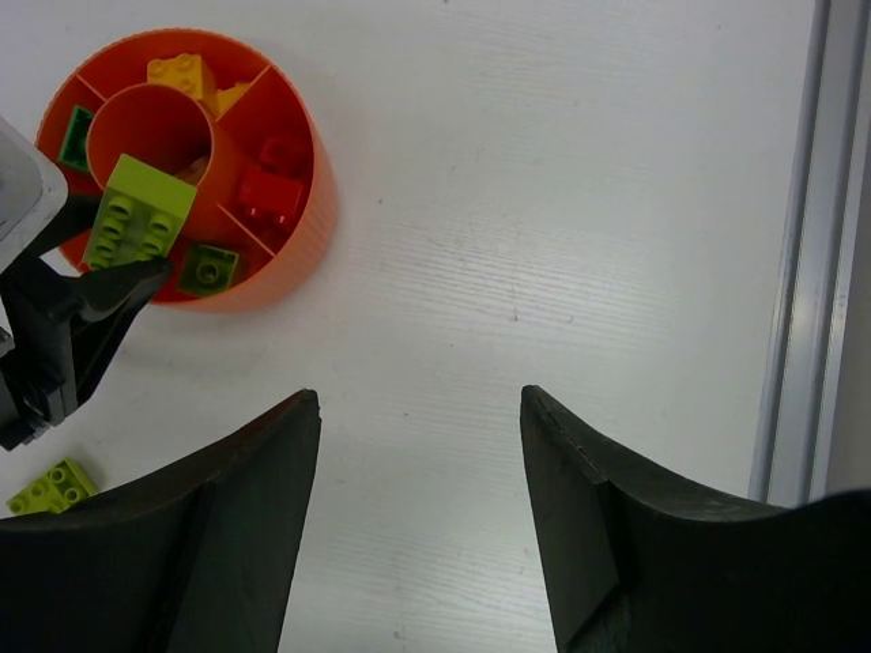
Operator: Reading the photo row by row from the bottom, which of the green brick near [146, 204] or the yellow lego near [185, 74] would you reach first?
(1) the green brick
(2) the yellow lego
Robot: (1)
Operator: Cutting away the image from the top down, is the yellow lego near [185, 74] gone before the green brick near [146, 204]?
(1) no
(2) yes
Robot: (2)
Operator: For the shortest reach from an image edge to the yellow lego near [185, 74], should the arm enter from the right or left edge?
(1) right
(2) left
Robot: (2)
